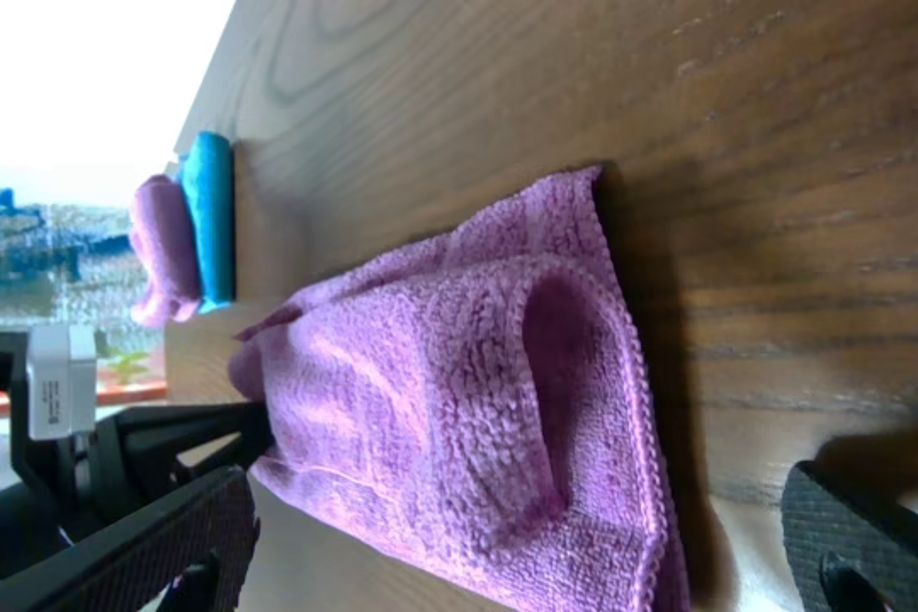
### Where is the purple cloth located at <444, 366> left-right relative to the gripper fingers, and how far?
left by 14 millimetres

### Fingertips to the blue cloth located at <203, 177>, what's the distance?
447 millimetres

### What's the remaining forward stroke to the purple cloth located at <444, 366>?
31 millimetres

